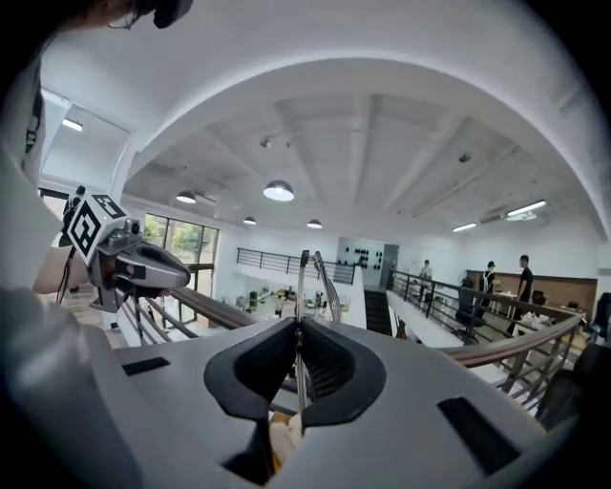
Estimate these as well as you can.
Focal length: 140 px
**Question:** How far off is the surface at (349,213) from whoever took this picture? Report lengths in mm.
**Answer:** The surface at (349,213) sits about 6415 millimeters away.

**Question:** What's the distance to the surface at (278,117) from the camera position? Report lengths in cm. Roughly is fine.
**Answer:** 222 centimeters or so.

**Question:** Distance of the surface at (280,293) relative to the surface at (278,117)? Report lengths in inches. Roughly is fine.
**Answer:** Best guess: 298 inches.

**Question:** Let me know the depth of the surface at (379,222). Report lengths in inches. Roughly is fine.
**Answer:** Approximately 241 inches.

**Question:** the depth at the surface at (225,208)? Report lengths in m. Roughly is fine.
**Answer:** The depth is 4.61 meters.

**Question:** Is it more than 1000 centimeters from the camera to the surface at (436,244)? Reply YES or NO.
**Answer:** NO.

